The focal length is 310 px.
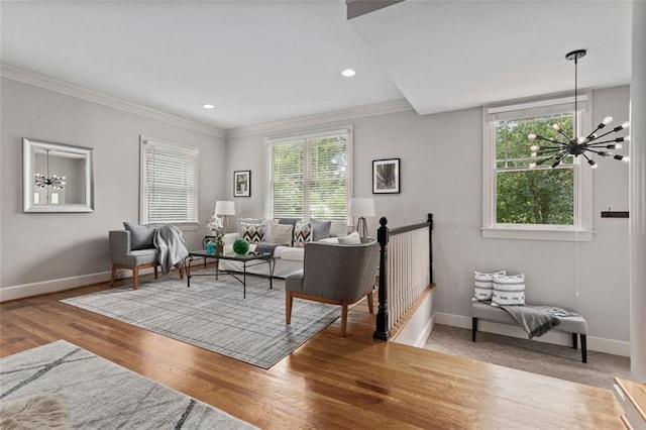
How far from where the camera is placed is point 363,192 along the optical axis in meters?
5.03

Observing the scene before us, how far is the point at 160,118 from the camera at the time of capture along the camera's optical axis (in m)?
5.34

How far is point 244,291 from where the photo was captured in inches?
147

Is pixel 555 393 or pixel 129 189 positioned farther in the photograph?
pixel 129 189

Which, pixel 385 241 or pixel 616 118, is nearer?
pixel 385 241

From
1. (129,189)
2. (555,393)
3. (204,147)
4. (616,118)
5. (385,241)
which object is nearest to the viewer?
(555,393)

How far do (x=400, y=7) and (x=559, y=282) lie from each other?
3586 millimetres

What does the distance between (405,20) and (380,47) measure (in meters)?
0.38

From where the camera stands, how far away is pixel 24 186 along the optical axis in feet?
12.5

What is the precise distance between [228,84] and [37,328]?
11.1ft

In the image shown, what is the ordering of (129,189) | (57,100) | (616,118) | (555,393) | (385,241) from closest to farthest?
1. (555,393)
2. (385,241)
3. (616,118)
4. (57,100)
5. (129,189)

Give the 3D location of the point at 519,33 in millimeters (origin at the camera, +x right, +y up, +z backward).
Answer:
(1520, 1403, -2375)

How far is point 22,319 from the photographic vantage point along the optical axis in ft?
10.0

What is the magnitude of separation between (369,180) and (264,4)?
3004mm

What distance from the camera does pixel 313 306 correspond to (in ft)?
11.4

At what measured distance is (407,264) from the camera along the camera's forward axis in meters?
3.31

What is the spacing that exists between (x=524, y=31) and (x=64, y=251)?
575 cm

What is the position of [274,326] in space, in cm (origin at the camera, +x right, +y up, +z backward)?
(-46, -104, -285)

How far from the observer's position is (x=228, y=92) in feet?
14.5

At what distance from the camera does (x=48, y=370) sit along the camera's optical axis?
82.1 inches

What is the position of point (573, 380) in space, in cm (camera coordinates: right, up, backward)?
(238, -157, -292)

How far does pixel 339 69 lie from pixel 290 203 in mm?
2827

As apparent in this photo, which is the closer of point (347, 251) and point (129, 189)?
point (347, 251)
